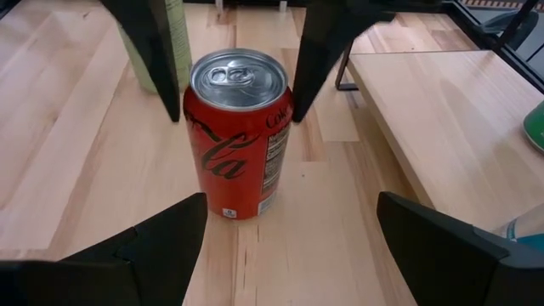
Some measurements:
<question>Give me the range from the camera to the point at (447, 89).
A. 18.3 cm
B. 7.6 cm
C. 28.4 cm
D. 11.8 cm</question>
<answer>C</answer>
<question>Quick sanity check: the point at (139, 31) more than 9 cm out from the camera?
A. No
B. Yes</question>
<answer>B</answer>
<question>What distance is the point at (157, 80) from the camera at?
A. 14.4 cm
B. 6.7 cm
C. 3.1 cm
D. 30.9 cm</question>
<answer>A</answer>
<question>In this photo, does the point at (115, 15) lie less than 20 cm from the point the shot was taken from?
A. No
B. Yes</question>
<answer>B</answer>
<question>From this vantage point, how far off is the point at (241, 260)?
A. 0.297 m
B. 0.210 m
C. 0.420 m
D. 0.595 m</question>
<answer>B</answer>
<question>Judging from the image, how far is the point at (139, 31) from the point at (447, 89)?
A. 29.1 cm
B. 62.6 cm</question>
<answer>A</answer>
